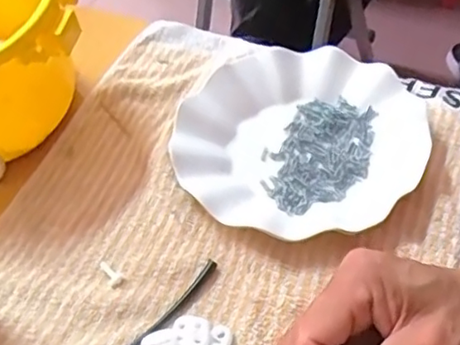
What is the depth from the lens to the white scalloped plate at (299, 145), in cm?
44.9
